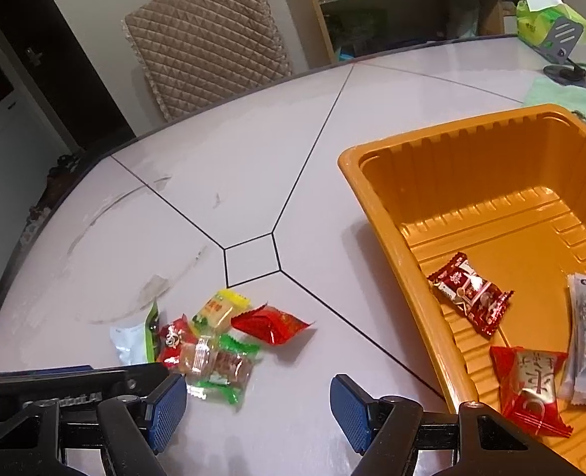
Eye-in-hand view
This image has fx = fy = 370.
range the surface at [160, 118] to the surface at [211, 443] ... 139.7 centimeters
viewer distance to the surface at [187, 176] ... 43.5 centimeters
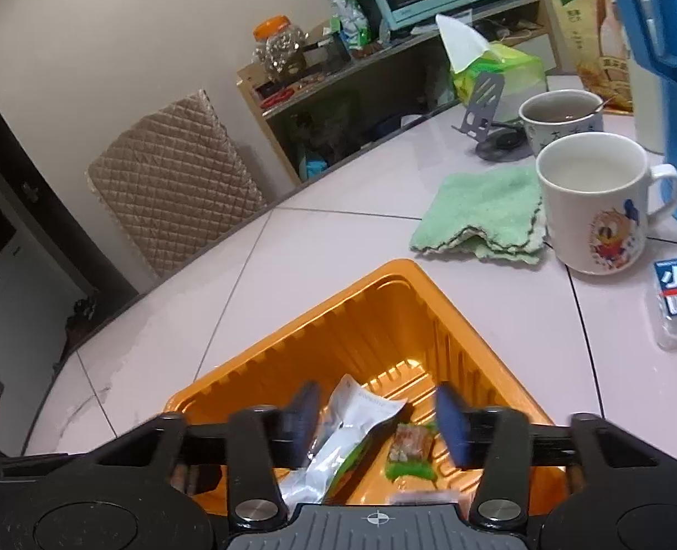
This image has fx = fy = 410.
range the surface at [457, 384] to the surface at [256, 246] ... 38.1 centimeters
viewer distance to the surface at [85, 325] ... 251.8 centimeters
